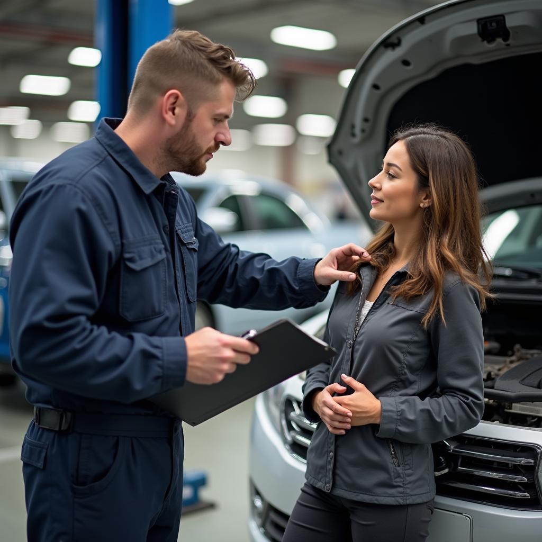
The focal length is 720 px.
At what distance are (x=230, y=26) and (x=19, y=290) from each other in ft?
39.9

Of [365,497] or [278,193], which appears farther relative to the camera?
[278,193]

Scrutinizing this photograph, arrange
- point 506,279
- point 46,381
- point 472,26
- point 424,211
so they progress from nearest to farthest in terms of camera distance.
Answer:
point 46,381 → point 424,211 → point 472,26 → point 506,279

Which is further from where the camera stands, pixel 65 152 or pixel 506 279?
pixel 506 279

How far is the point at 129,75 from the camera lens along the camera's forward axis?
3.39m

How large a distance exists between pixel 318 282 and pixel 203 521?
184 cm

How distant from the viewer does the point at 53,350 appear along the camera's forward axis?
147cm

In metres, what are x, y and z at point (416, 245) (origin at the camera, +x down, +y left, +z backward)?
(-0.07, -0.40, -1.98)

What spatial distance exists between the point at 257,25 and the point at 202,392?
39.4 feet

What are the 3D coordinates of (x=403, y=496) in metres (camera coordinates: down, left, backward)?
(0.56, -0.33, -1.79)

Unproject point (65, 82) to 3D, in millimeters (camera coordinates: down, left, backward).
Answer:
(-4652, 5071, -17688)

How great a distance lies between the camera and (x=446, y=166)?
191cm

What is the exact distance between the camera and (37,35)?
481 inches

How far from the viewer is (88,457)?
5.37 feet

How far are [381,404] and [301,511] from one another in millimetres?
402

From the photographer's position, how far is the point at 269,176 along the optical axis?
2756cm

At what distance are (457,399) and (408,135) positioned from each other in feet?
2.43

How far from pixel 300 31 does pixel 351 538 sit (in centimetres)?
1228

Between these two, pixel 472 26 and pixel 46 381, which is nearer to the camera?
pixel 46 381

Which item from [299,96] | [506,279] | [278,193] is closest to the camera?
[506,279]

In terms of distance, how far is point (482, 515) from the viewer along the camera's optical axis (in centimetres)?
196

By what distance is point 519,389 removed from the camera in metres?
2.15

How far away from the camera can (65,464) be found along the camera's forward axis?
1645mm
